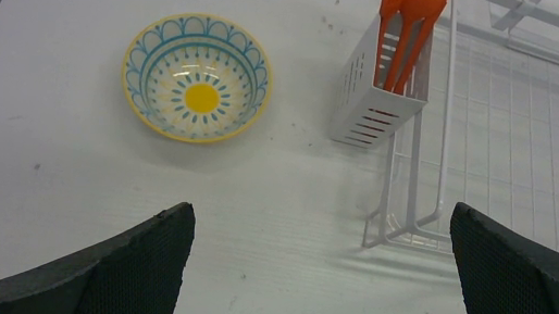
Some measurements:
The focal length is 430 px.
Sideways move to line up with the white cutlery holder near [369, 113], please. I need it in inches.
right: 1.3 inches
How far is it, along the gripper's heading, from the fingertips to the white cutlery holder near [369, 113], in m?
0.191 metres
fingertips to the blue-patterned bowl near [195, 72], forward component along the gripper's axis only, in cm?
24.7 centimetres
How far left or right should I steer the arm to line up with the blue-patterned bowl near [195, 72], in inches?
left: 5.0 inches
